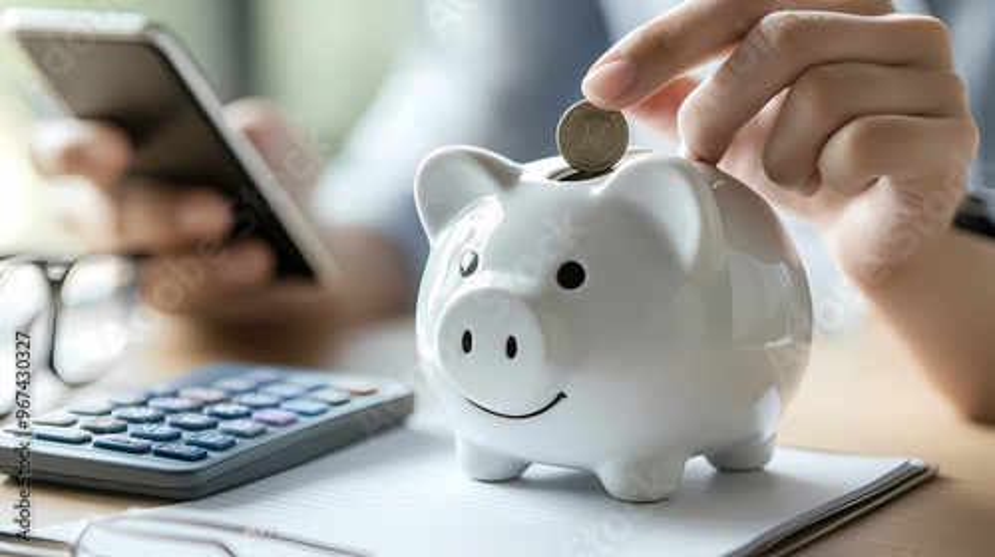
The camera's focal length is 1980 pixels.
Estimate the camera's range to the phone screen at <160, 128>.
About 76.0 centimetres from the camera.
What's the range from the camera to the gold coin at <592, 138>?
56.3 centimetres.
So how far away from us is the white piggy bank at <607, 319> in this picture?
I'd say 53.2 centimetres.
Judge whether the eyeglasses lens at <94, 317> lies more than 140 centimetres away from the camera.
no
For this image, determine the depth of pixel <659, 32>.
It's roughly 57.7 centimetres from the lens.
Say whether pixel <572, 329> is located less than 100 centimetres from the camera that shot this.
yes
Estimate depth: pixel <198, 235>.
It's 81.7 centimetres away.
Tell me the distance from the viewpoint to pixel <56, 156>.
Maybe 81.6 centimetres.
